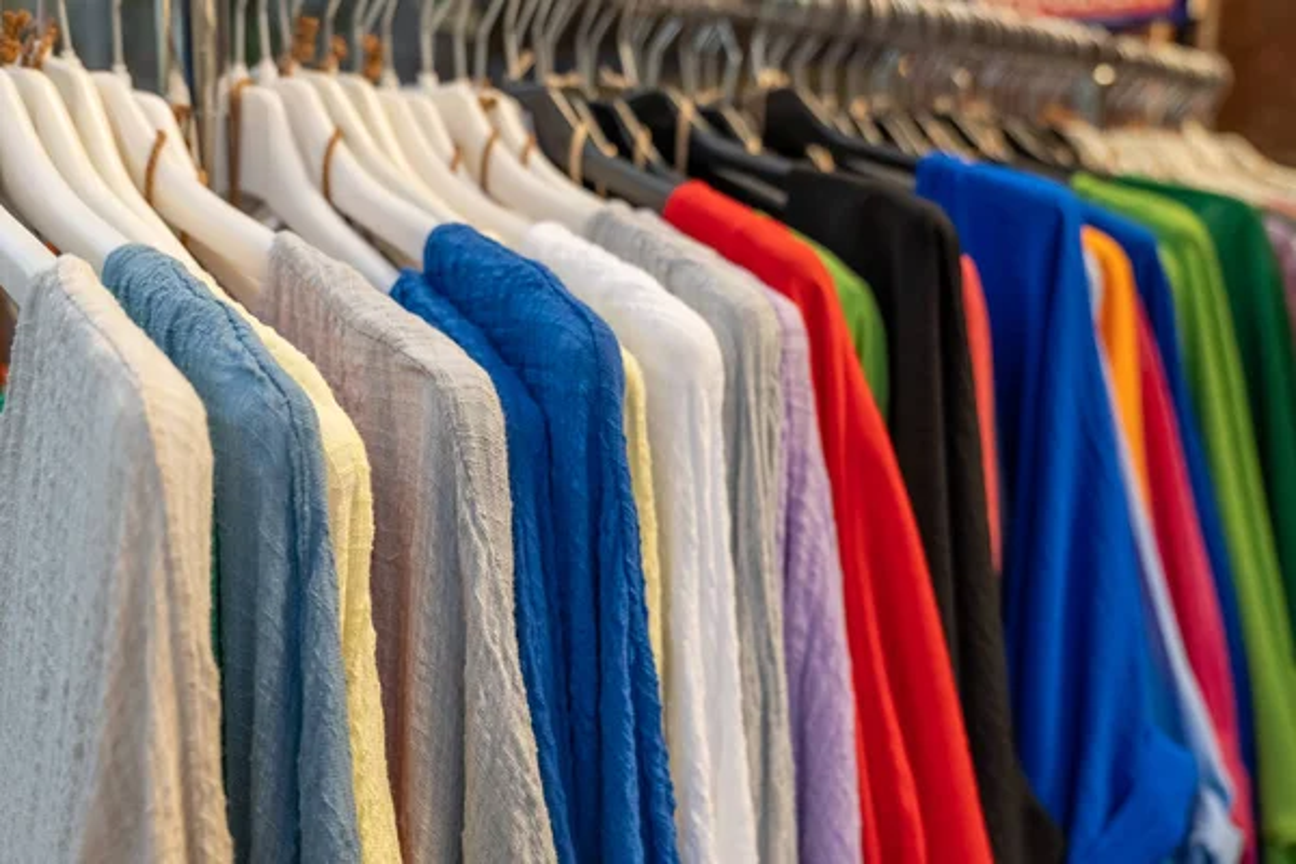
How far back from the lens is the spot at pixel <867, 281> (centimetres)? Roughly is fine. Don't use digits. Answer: one hundred eighty-one centimetres
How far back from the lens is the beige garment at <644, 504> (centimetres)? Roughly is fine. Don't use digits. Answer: one hundred fifty centimetres
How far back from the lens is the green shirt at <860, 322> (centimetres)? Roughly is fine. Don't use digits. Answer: one hundred seventy-six centimetres
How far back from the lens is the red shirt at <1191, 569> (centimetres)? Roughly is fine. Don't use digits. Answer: two hundred centimetres
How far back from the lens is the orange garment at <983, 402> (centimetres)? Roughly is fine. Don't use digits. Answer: one hundred eighty-five centimetres
